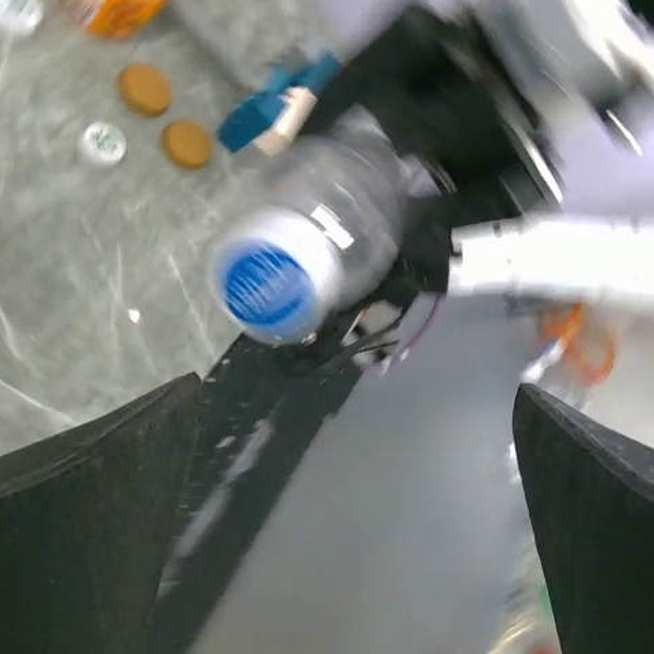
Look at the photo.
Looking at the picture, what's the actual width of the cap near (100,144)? Roughly 1.2 inches.
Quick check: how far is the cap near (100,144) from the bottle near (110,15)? Roughly 3.8 inches.
